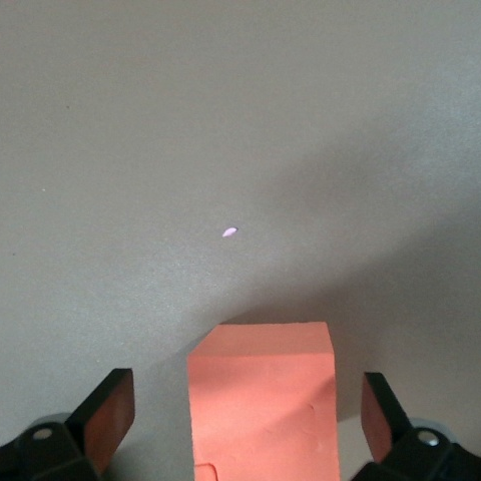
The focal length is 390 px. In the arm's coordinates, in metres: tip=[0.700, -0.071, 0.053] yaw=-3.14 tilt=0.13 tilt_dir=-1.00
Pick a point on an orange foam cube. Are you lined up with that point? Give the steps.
Orange foam cube: pixel (261, 395)
Going straight down, the gripper lands at: (248, 391)
Error right in the image ≈ 0.005 m
Error up in the image ≈ -0.002 m
Image right, in the arm's axes = (cos(yaw), sin(yaw)) = (cos(-3.14), sin(-3.14)) = (-1.000, -0.002)
Image up, in the arm's axes = (-sin(yaw), cos(yaw)) = (0.002, -1.000)
Move = error right × image right + error up × image up = 0.005 × (-1.000, -0.002) + (-0.002) × (0.002, -1.000) = (-0.005, 0.002) m
Target = tip + move = (0.700, -0.071) + (-0.005, 0.002) = (0.695, -0.069) m
Distance to move = √((-0.005)² + 0.002²) = 0.005 m
Lined up (within 0.02 m)? 0.005 < 0.02, so yes
